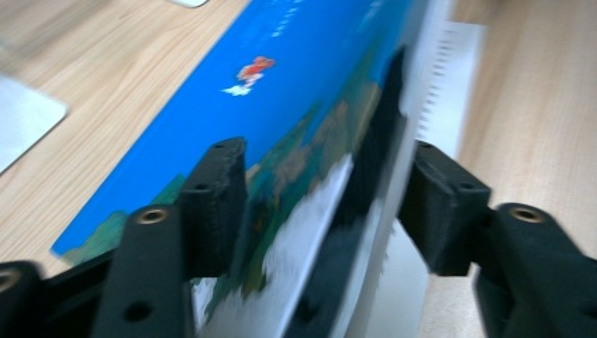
Of point 187,75 and point 479,144, which is a longer way from the camera? Answer in a sentence.
It would be point 187,75.
From the camera, how far is point 435,216? Round it. Tell me briefly.
Roughly 8 cm.
please estimate depth for point 504,114
Round it. Answer in a sentence.
The depth is 19 cm.
In terms of distance from the camera, does point 538,242 exceed point 503,193? Return a boolean.
false
In this picture, how far from the camera is point 61,227? Round it. Tell me briefly.
Around 19 cm.
Could you tell me how far apart point 187,75 and point 538,242 really are? Round it. Tell me briefly.
25 cm or so.
